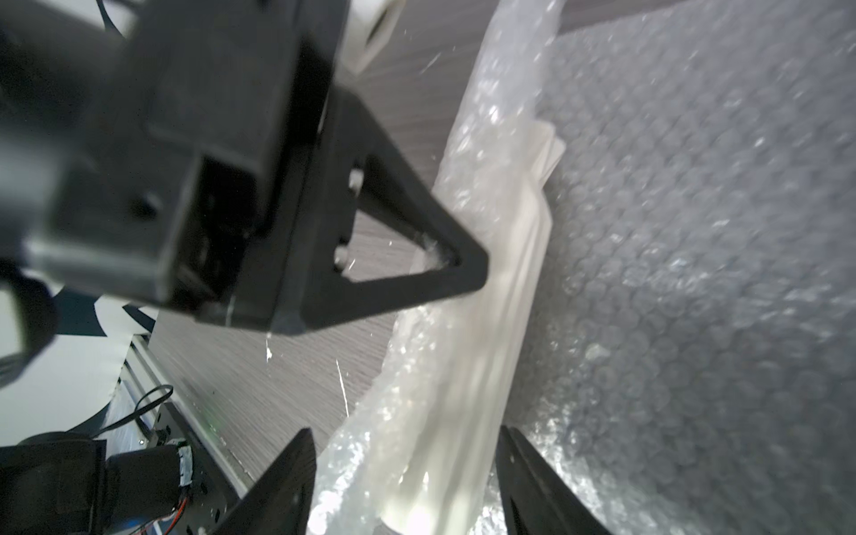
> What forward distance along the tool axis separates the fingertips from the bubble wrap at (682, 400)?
0.029 metres forward.
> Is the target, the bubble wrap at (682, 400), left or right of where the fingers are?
Pretty sure it's right.
